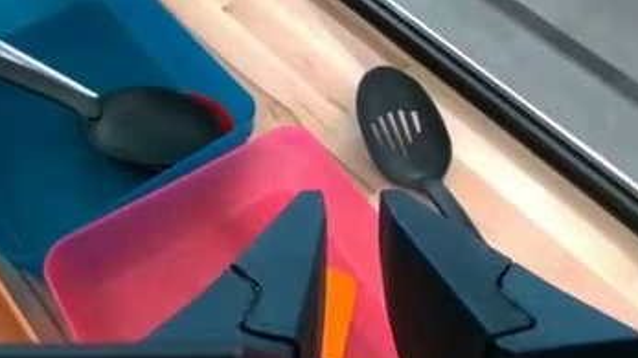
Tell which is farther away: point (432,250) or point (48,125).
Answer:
point (48,125)
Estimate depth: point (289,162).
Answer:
42.5 centimeters
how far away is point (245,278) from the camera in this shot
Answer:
7.3 centimeters
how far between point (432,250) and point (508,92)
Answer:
46.3 centimeters
